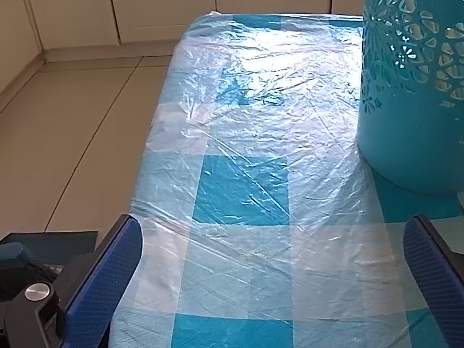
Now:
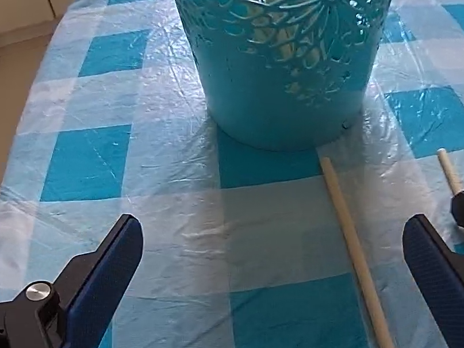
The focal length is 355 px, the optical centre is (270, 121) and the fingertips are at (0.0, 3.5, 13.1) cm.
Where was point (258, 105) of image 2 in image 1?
[430, 151]
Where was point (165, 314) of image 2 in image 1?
[348, 334]
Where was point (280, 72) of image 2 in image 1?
[463, 125]
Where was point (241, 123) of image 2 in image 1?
[404, 167]
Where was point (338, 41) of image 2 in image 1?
out of view
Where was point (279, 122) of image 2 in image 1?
[440, 167]
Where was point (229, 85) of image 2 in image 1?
[408, 132]
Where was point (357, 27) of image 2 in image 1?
out of view
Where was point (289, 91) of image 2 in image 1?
[461, 142]
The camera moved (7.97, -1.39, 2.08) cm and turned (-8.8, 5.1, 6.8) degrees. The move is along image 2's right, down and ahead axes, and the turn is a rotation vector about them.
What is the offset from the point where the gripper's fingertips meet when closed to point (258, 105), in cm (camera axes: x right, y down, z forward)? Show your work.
In image 1: (430, 151)
Lens distortion: too large to triangulate
Estimated depth ≈ 17.2 cm
Right of the camera = (x - centre x) × depth / focal length = (258 - 270) × 17.2 / 355 = -0.6 cm
Down from the camera = (y - centre y) × depth / focal length = (105 - 121) × 17.2 / 355 = -0.8 cm
Offset = (right, down, depth) - fingertips = (-0.6, -0.8, 17.2) - (0.0, 3.5, 13.1) = (-0.6, -4.3, 4.1) cm
Between the fingers? no
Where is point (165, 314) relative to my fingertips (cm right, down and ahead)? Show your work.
In image 1: (348, 334)
Lens distortion: too large to triangulate
Estimated depth ≈ 13.6 cm
Right of the camera ≈ -4.7 cm
Down from the camera ≈ 8.6 cm
Offset = (right, down, depth) - fingertips = (-4.7, 8.6, 13.6) - (0.0, 3.5, 13.1) = (-4.7, 5.1, 0.5) cm
Between the fingers? no
